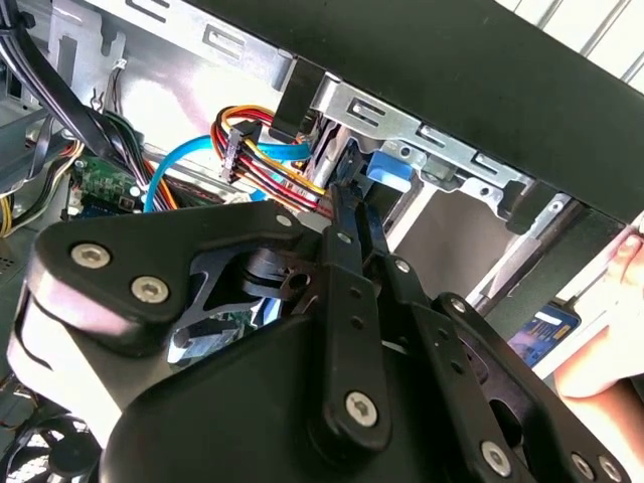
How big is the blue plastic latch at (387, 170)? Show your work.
Physical size ≈ 1.5 cm
Opposite edges: (370, 163), (409, 179)
Apparent size = √((409 − 370)² + (179 − 163)²) = 42 px
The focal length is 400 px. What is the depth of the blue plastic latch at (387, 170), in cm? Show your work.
Depth = focal length × physical size ÷ apparent size = 400 × 1.5 ÷ 42 = 14.3 cm
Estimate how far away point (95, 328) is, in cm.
6.6
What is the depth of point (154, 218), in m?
0.086
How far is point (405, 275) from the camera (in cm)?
12.2
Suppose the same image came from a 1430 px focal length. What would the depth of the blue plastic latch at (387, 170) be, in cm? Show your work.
Depth = focal length × physical size ÷ apparent size = 1430 × 1.5 ÷ 42 = 51.1 cm
